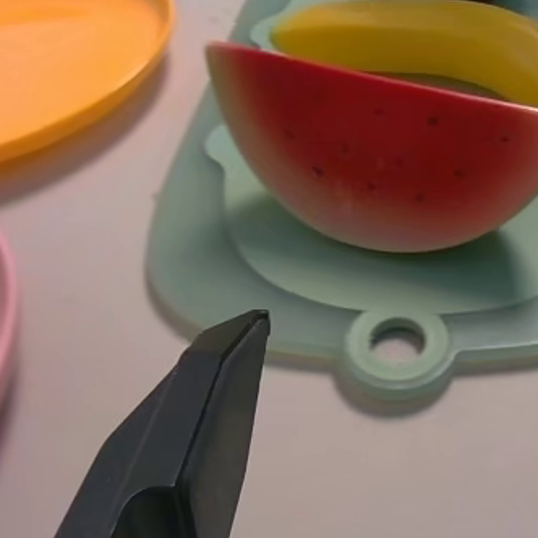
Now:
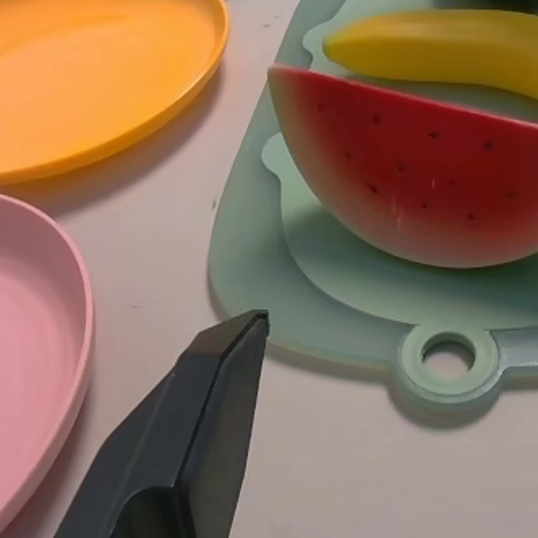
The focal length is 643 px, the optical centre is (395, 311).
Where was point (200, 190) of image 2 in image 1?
[140, 181]
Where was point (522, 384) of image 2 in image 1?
[474, 369]
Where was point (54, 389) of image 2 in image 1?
out of view
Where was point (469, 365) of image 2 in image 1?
[419, 350]
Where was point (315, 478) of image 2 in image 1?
[255, 473]
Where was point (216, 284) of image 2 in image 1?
[155, 276]
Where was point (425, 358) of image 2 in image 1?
[373, 345]
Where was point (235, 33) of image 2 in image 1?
[181, 25]
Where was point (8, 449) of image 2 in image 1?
out of view
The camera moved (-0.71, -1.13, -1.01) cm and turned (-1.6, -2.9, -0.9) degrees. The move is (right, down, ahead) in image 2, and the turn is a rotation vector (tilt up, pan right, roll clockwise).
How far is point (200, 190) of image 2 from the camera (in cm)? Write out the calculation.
In image 1: (140, 181)
Lens distortion: small
With the camera's turn undone = (140, 181) rotated by (1.6, 2.9, 0.9) degrees = (178, 161)
Shift in y = 161 − 190 = -29 px
Pixels from centre = 161 − 311 = -150 px
Depth = (focal length × move down − pixels from centre × move ahead) ÷ shift = (643 × (-1.13) − (-150) × (-1.01)) ÷ (-29) = (-726.59 − 151.5) ÷ (-29) = -878.09 ÷ (-29) = 30.3 cm
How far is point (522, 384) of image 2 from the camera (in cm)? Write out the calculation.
In image 1: (474, 369)
Lens distortion: small
With the camera's turn undone = (474, 369) rotated by (1.6, 2.9, 0.9) degrees = (506, 353)
Shift in y = 353 − 384 = -31 px
Pixels from centre = 353 − 311 = 42 px
Depth = (focal length × move down − pixels from centre × move ahead) ÷ shift = (643 × (-1.13) − 42 × (-1.01)) ÷ (-31) = (-726.59 − (-42.42)) ÷ (-31) = -684.17 ÷ (-31) = 22.1 cm
